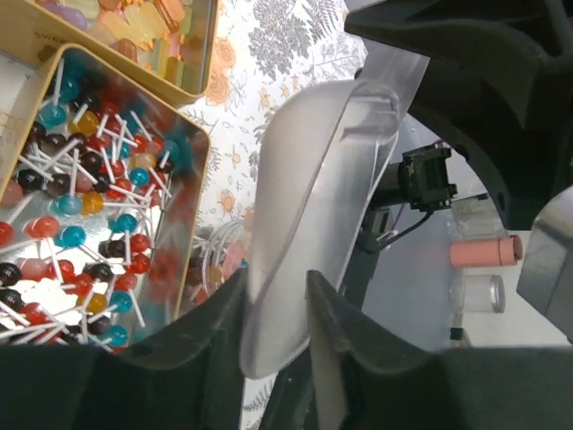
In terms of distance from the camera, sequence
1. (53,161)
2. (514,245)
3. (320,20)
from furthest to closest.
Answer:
(514,245), (320,20), (53,161)

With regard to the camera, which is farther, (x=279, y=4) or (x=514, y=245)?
(x=514, y=245)

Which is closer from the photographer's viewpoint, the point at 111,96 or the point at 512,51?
the point at 512,51

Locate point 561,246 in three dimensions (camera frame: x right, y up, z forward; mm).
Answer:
(59, -7, 85)

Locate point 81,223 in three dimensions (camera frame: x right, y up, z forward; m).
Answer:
(-0.137, -0.006, 0.260)

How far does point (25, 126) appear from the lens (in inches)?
8.01

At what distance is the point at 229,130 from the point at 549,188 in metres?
0.300

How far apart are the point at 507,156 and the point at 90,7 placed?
285 millimetres

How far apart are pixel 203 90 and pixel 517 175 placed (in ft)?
0.730

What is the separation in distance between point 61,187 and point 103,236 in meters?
0.044

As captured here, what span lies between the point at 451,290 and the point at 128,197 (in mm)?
820

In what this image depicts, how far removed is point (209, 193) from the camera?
1.174 ft

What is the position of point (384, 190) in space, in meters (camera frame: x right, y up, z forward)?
(0.142, 0.035, 0.574)

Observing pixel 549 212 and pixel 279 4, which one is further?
pixel 279 4

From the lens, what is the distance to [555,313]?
0.096 m

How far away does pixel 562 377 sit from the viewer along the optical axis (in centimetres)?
3.2

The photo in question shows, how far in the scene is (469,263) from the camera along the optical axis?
0.919m

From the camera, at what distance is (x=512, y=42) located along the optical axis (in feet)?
0.390

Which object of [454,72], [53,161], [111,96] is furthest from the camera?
[111,96]

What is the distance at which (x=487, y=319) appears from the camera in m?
1.279

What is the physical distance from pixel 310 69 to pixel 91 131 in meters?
0.340

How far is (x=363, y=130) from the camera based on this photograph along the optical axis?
0.158 metres

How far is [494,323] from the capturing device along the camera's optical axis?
1.285m
